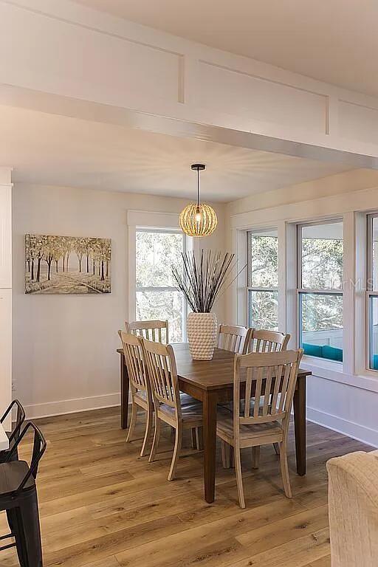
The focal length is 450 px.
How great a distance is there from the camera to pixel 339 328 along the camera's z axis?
4.39m

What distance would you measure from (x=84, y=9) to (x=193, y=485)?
288cm

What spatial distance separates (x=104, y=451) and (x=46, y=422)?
106cm

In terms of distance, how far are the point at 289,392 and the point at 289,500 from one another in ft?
2.28

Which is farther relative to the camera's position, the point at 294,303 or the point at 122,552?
the point at 294,303

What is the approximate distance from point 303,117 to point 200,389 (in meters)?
1.78

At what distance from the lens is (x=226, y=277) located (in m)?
5.76

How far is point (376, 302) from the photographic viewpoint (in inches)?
160

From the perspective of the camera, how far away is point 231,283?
18.9 ft

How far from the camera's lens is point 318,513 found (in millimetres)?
2748

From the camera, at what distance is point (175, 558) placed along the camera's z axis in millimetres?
2316

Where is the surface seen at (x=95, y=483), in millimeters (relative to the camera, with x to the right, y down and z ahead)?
(-662, 1422, 3162)

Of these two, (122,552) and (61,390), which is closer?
(122,552)

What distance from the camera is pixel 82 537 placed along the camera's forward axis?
8.25ft

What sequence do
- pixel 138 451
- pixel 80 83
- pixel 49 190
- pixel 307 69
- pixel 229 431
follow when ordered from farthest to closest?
pixel 49 190, pixel 138 451, pixel 229 431, pixel 307 69, pixel 80 83

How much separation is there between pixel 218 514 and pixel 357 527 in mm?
1745

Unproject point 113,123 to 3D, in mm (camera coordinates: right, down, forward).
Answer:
(-322, -681, 1898)

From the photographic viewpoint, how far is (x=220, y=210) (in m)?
5.88

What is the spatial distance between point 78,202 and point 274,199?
219 cm

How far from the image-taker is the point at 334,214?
427 cm

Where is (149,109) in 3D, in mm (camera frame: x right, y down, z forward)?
(-156, -686, 1760)

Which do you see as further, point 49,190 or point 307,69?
point 49,190

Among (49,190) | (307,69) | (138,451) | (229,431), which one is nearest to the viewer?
(307,69)
